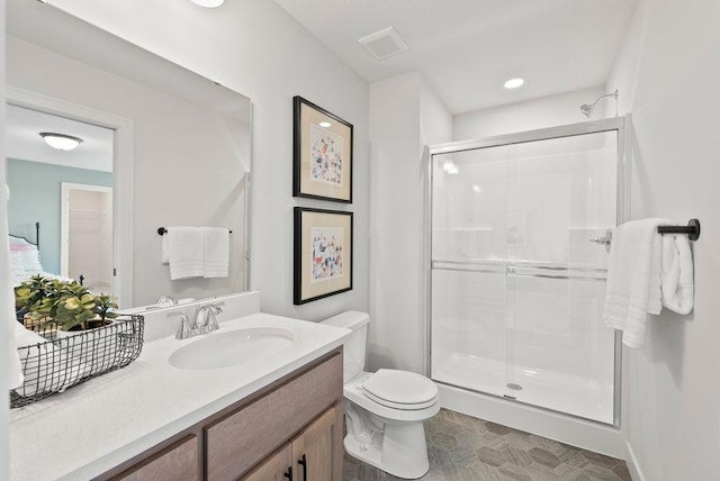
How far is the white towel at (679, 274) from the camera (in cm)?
110.7
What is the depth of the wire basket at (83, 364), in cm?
80.5
